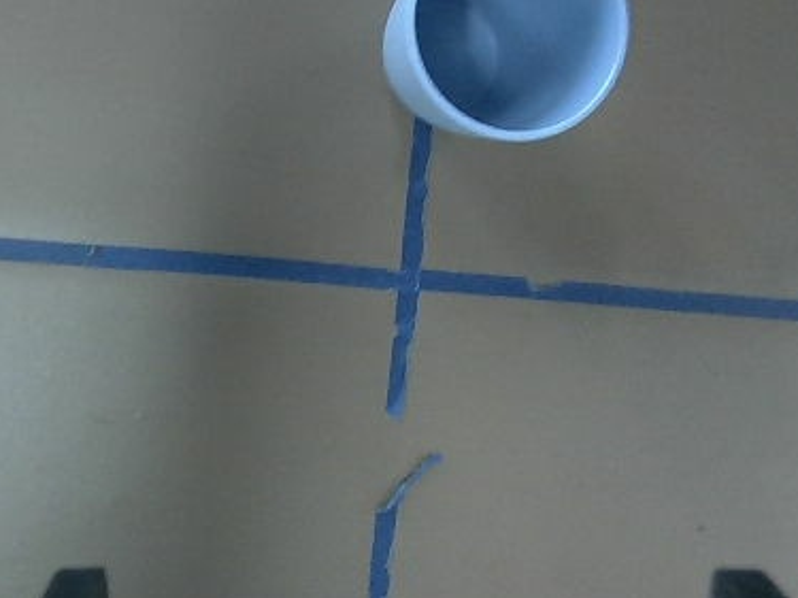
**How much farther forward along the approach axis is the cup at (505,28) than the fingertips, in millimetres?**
285 millimetres

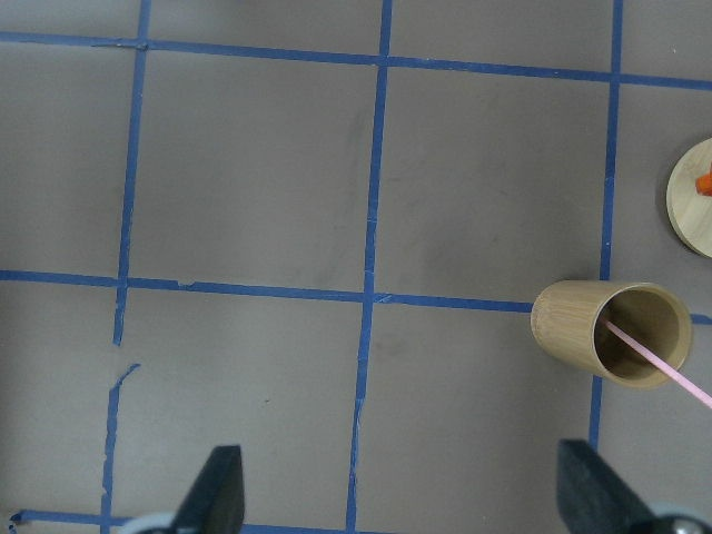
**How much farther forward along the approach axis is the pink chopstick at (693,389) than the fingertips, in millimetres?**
209 millimetres

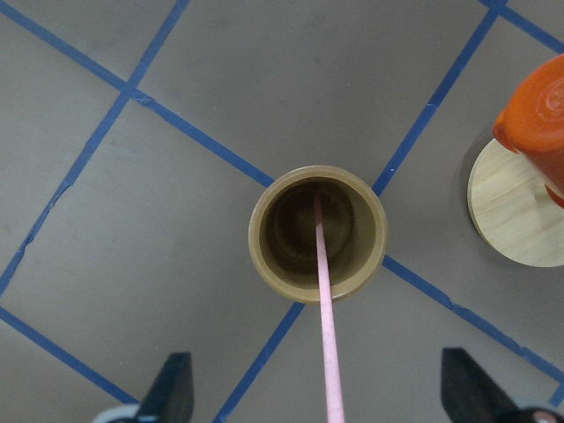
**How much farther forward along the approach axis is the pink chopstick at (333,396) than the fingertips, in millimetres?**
9 millimetres

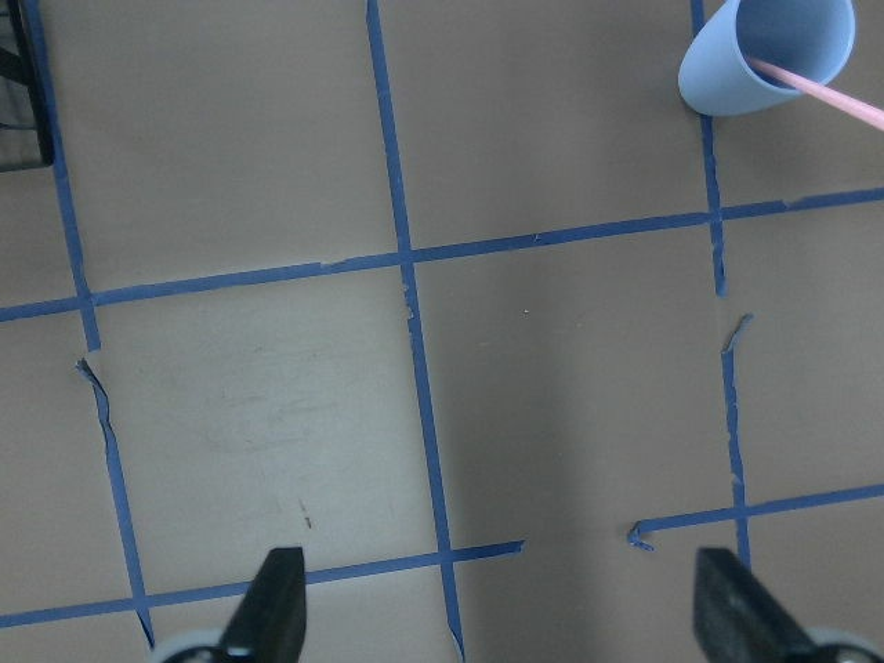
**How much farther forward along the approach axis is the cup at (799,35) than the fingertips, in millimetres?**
299 millimetres

